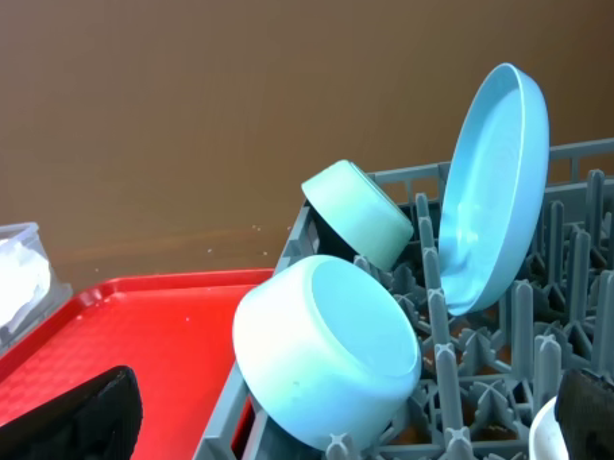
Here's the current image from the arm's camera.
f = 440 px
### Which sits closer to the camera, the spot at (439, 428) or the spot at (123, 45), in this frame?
The spot at (439, 428).

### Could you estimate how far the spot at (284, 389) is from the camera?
8.7in.

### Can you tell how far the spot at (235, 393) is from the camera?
8.9in.

